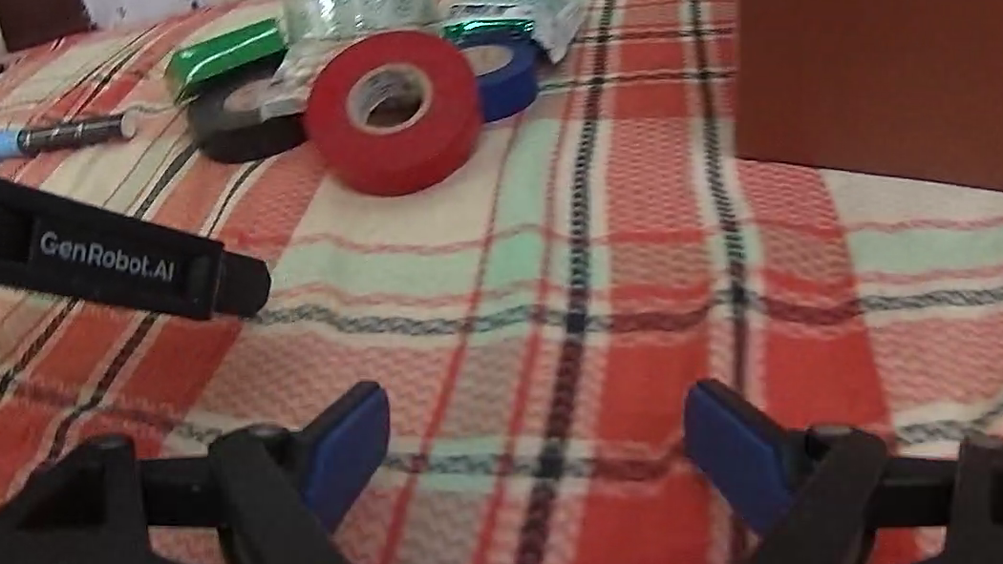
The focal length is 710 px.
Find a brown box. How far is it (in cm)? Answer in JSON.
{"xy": [955, 10], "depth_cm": 17.6}
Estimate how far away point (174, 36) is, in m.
0.458
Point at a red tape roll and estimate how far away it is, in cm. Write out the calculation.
Position in the image: (393, 113)
Edge pixels: (325, 160), (469, 64)
Size in the image = sqrt((469 - 325)**2 + (160 - 64)**2) = 173 px
Real size ~ 6.8 cm
Distance = focal length * real size / size in the image = 710 * 6.8 / 173 = 27.9 cm
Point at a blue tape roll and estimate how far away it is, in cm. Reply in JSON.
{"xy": [504, 65], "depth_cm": 31.0}
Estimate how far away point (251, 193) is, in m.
0.272
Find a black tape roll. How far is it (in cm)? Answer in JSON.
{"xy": [228, 126], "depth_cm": 29.6}
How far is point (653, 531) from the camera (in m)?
0.141
